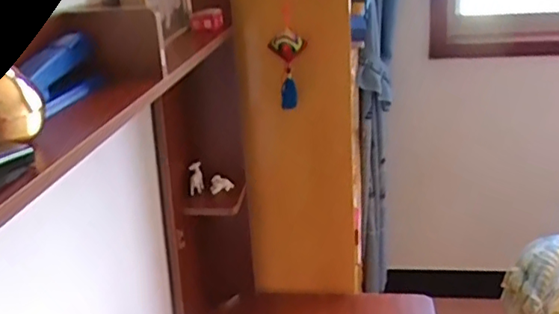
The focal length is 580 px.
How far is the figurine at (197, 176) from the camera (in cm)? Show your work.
Edges: (196, 161), (198, 194)
True size ≈ 5.7 cm
Size in the image = √((198 - 196)² + (194 - 161)²) = 33 px
Depth = focal length · true size / size in the image = 580 · 5.7 / 33 = 100.2 cm
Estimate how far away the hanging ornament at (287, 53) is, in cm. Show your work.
Edges: (279, 33), (295, 107)
True size ≈ 12.4 cm
Size in the image = √((295 - 279)² + (107 - 33)²) = 76 px
Depth = focal length · true size / size in the image = 580 · 12.4 / 76 = 94.6 cm
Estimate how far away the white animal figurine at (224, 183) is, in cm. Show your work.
Edges: (210, 186), (235, 186)
True size ≈ 4.4 cm
Size in the image = 235 - 210 = 25 px
Depth = focal length · true size / size in the image = 580 · 4.4 / 25 = 102.1 cm
